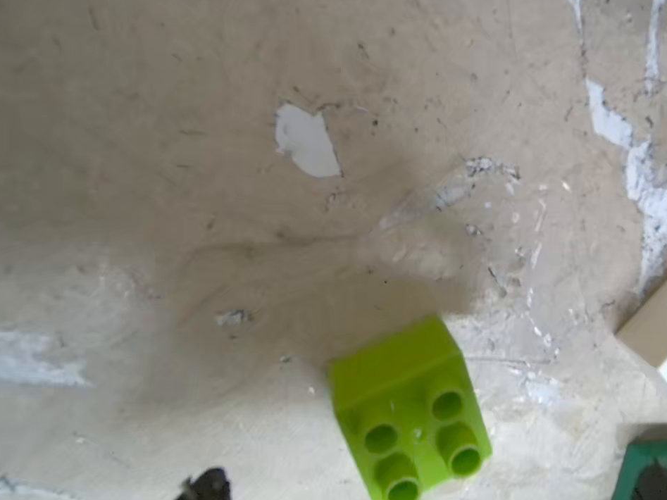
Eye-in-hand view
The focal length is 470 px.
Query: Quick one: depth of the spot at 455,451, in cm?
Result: Roughly 10.8 centimeters from the viewpoint.
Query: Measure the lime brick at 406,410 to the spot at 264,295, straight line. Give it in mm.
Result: About 42 millimeters, straight-line.
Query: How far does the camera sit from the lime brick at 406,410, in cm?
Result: About 10.9 centimeters.
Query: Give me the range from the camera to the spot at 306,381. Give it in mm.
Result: 128 millimeters.
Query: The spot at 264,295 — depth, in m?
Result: 0.120 meters.
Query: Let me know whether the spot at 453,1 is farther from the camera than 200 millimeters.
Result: No
